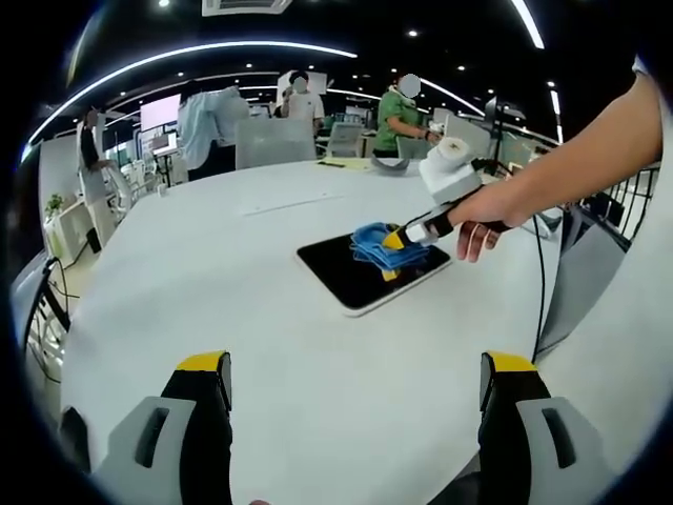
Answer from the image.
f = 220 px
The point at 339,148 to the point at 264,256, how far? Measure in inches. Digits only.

106.5

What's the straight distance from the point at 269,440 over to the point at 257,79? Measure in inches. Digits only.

279.0

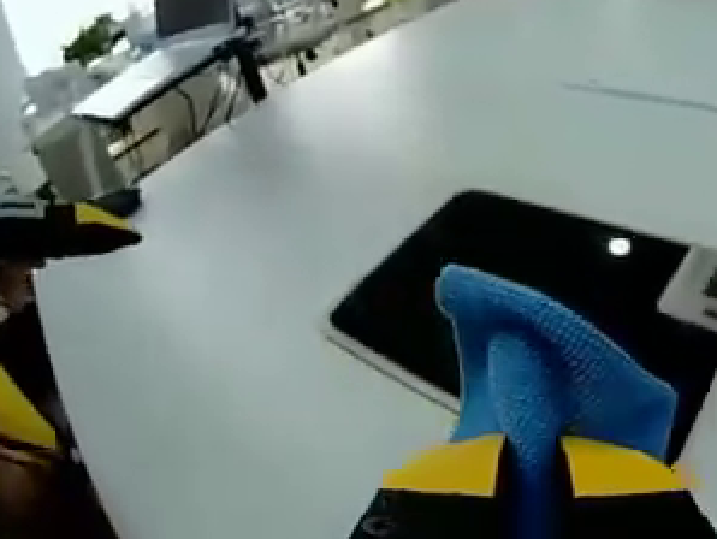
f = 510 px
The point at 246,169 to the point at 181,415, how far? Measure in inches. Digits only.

13.1

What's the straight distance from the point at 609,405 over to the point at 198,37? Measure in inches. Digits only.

35.7

